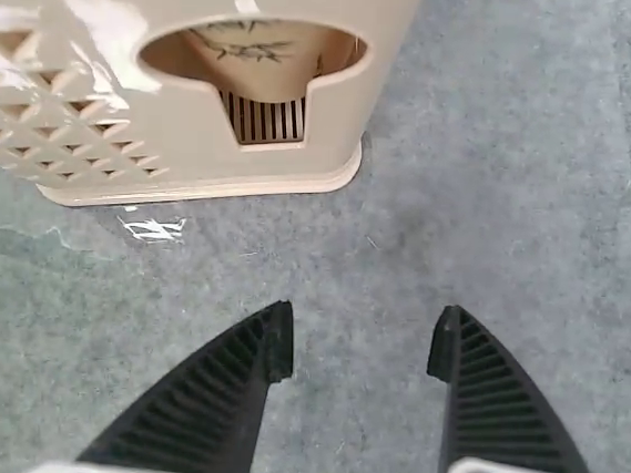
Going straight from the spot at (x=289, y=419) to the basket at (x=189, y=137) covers 12.5 centimeters.
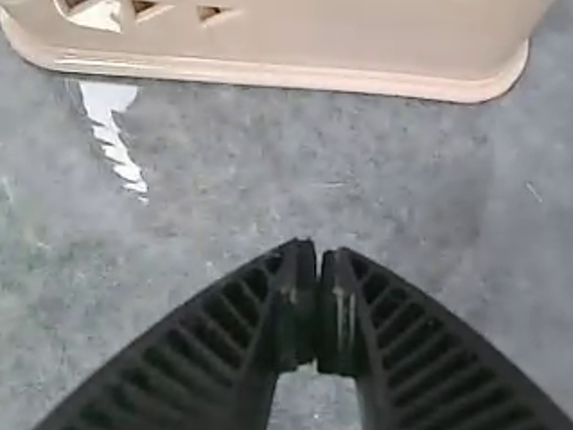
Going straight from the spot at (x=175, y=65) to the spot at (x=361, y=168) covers 5.7 centimeters.
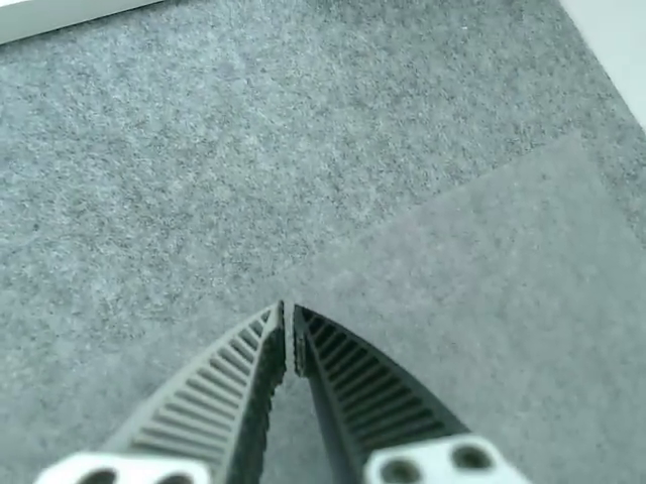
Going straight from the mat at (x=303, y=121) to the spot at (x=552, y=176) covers 17.5 centimeters.
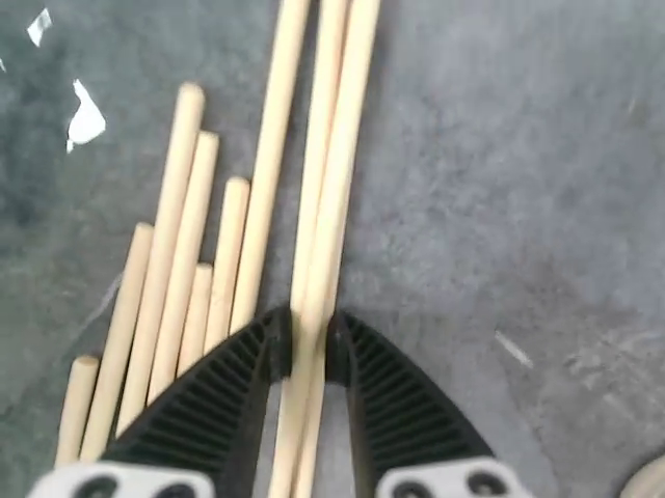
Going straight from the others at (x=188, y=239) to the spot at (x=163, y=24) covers 4.6 centimeters.
